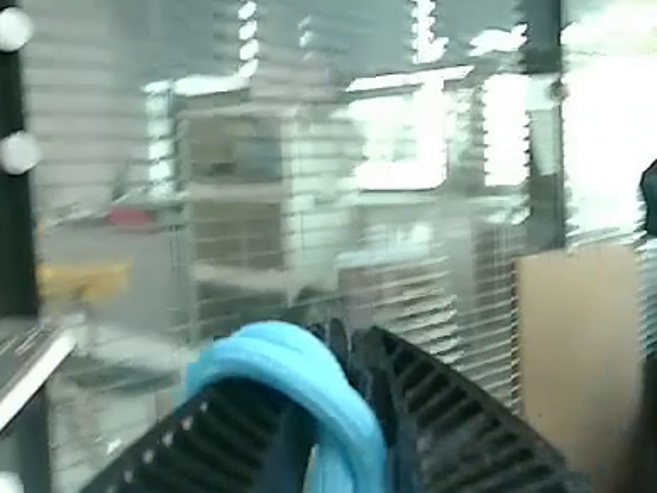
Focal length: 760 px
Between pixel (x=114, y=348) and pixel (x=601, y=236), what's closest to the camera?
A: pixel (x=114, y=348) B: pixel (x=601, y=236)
A
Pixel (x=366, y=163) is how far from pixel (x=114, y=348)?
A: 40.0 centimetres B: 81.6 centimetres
A
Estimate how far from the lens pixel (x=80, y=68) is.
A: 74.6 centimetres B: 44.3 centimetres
A
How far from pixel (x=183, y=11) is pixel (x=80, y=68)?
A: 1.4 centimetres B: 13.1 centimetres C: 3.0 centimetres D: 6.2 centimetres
B
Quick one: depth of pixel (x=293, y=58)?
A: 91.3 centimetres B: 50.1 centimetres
A
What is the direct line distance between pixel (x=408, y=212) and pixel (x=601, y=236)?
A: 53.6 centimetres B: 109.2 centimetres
A
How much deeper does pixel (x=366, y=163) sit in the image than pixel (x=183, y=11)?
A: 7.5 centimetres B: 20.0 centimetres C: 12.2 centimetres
B
